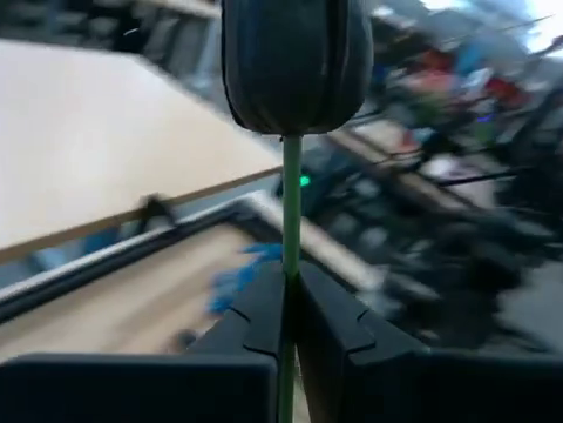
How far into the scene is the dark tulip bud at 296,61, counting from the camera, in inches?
3.3
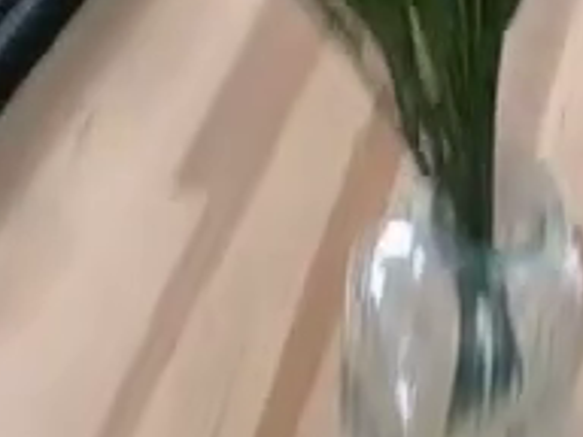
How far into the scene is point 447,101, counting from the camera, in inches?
6.5
